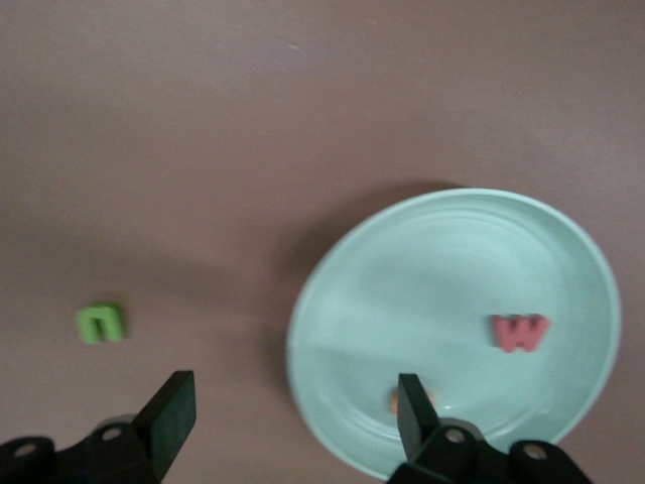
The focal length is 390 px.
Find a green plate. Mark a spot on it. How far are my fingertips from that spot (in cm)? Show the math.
Where the fingertips would meet: at (299, 385), depth ≈ 16.4 cm
Green plate: at (401, 297), depth ≈ 24.1 cm
Ahead = object depth − fingertip depth = 24.1 − 16.4 = 7.7 cm
Right of the fingertips ≈ 5.8 cm
Down from the fingertips ≈ -2.6 cm
Straight-line distance = √(ahead² + right² + down²) = √(7.7² + 5.8² + (-2.6)²) = 10.0 cm
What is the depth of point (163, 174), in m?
0.22
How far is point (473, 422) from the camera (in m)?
0.27
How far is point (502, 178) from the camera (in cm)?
23.1
